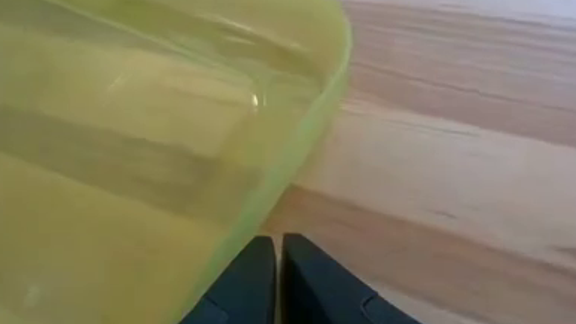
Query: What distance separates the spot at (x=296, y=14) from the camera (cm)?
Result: 14.1 cm.
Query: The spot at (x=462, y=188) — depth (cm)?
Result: 11.4 cm.
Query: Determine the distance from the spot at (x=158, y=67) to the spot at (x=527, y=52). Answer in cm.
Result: 9.8 cm.
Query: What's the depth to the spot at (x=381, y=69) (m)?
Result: 0.129 m.
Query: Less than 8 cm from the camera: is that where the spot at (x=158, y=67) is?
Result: Nope.
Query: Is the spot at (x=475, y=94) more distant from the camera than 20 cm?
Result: Nope.
